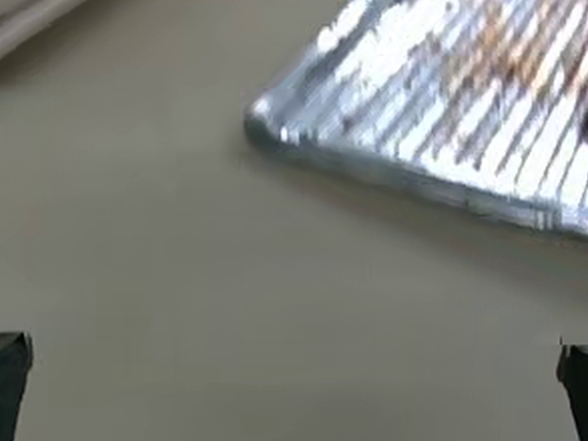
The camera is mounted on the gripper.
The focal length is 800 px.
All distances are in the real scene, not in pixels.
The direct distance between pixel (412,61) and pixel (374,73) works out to 1.7 cm.
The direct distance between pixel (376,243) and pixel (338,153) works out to 4.1 cm.
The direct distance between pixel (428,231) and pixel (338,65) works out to 8.9 cm.
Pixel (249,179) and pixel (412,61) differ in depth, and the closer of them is pixel (249,179).
